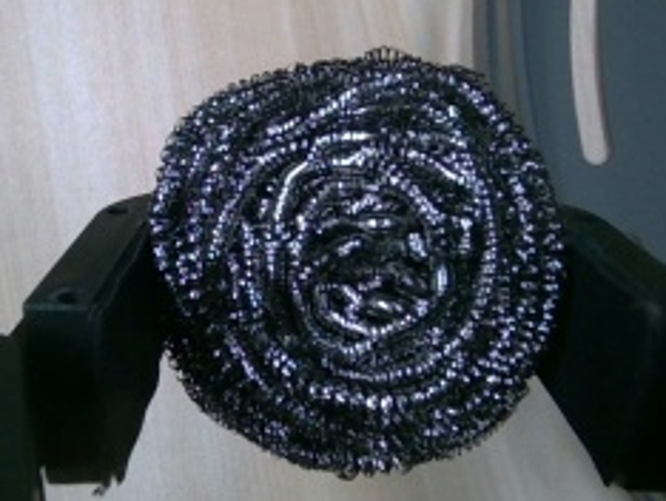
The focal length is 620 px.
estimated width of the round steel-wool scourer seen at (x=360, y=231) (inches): 1.7
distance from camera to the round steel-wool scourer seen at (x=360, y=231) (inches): 2.5
